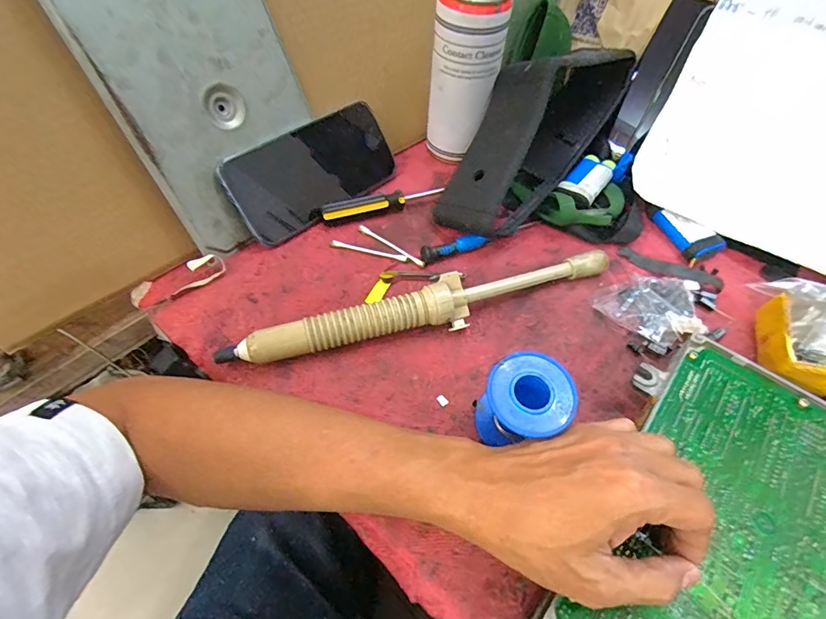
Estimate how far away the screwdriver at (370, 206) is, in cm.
42.4
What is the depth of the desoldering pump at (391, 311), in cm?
35.7
